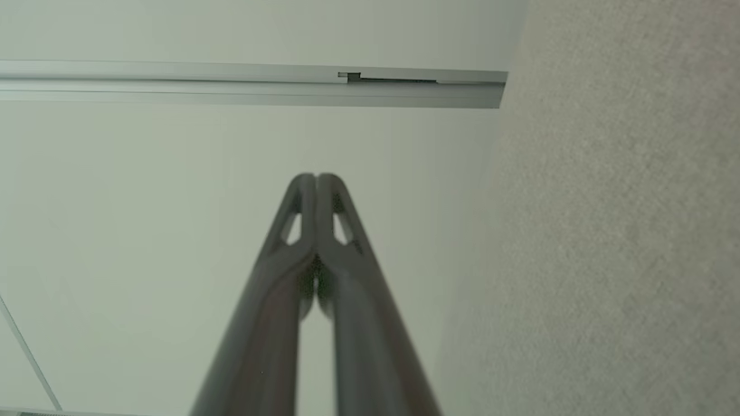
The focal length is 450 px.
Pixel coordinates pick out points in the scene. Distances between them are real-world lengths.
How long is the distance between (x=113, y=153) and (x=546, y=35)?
70.9 cm

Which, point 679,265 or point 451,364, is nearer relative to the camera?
point 679,265

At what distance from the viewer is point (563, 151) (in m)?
0.282

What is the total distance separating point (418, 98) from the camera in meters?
0.709

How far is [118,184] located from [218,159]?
200mm

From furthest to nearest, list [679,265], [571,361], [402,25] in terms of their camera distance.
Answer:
[402,25] > [571,361] > [679,265]

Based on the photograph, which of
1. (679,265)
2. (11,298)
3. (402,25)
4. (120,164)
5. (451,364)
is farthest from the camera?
(11,298)

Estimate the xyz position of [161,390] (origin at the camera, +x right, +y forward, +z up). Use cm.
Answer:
(-55.0, 115.6, -47.9)

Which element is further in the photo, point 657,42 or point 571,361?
point 571,361

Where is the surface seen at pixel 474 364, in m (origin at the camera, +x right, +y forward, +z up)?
(0.099, 0.463, -0.152)

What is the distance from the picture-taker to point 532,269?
326 mm

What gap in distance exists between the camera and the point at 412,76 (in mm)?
682

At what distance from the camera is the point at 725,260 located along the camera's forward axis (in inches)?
6.78

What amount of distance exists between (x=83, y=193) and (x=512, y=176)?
30.03 inches

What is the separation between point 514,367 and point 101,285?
0.885 metres

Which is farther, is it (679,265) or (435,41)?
(435,41)

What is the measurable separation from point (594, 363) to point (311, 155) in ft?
1.903

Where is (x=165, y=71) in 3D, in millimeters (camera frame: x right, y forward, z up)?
(-322, 647, 213)

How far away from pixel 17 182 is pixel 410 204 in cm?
72.6

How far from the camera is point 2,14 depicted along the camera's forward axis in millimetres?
569

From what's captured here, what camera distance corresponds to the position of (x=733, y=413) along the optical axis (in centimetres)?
17.2

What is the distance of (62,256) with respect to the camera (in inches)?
33.86

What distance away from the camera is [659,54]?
0.199 meters
